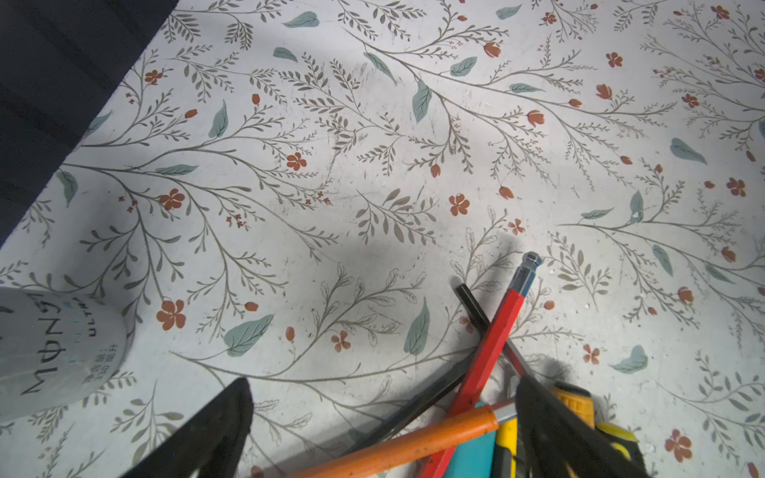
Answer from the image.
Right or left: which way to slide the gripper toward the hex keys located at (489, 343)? Right.
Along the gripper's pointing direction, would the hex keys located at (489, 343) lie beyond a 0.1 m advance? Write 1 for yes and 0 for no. 0
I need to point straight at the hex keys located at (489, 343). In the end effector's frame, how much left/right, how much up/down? Right 0.065 m, then down 0.038 m.
